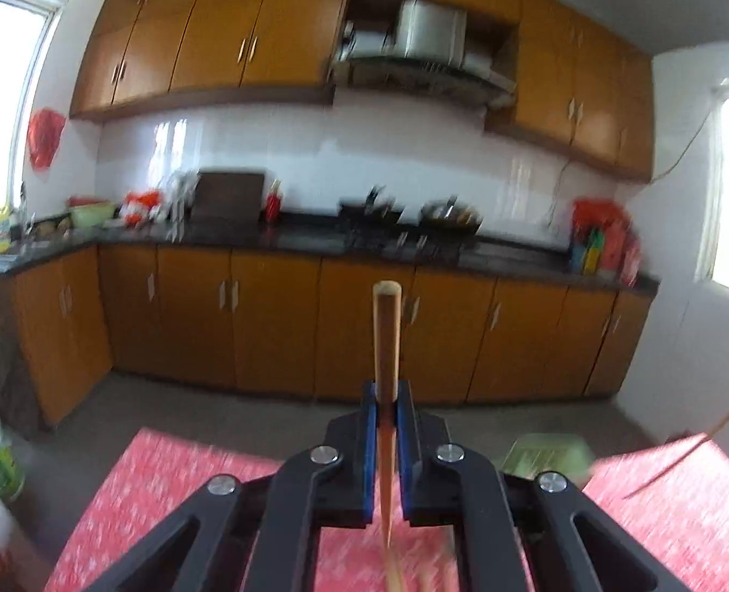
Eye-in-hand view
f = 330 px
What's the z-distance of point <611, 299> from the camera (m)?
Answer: It's roughly 1.438 m from the lens.
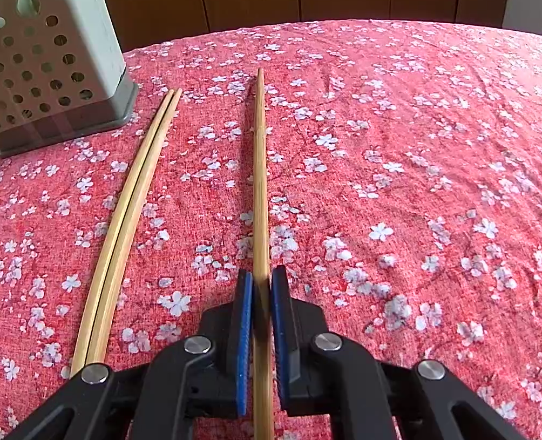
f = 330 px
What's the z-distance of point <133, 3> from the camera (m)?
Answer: It's roughly 0.999 m from the lens.
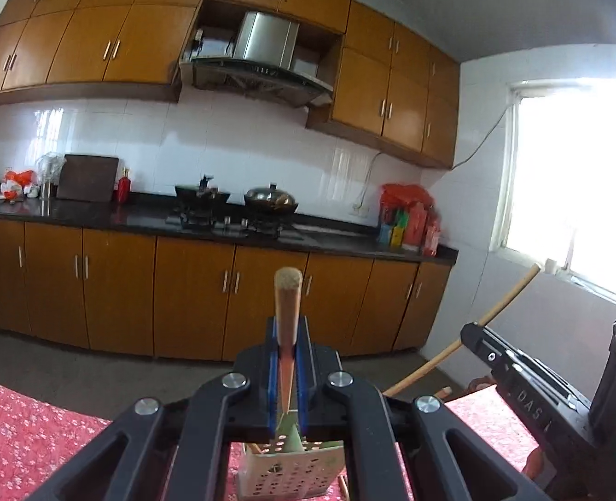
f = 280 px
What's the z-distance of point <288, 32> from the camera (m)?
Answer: It's roughly 1.354 m from the lens.
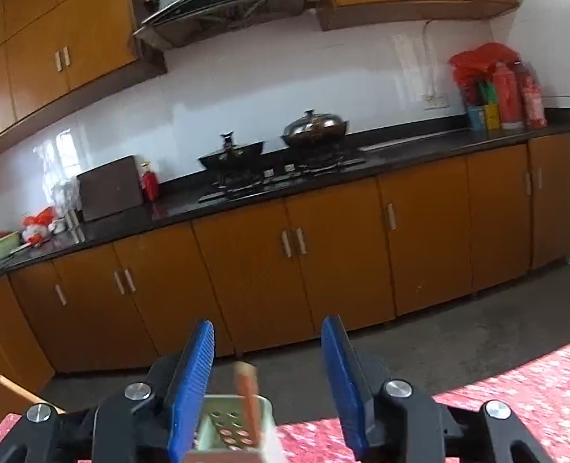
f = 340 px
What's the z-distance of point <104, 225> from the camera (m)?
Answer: It's roughly 1.558 m from the lens.
